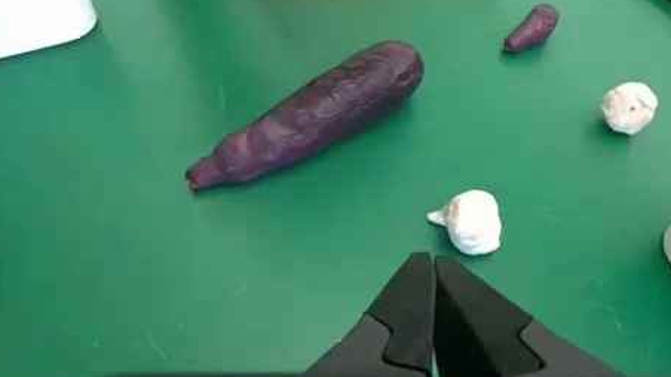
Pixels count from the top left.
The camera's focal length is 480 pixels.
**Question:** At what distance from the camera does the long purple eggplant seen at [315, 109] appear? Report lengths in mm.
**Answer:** 281 mm

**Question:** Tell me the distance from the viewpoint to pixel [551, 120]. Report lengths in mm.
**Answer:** 321 mm

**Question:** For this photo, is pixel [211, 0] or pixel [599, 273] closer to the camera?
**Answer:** pixel [599, 273]

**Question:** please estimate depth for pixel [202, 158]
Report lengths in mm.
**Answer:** 284 mm

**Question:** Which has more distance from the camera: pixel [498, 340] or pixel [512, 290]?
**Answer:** pixel [512, 290]

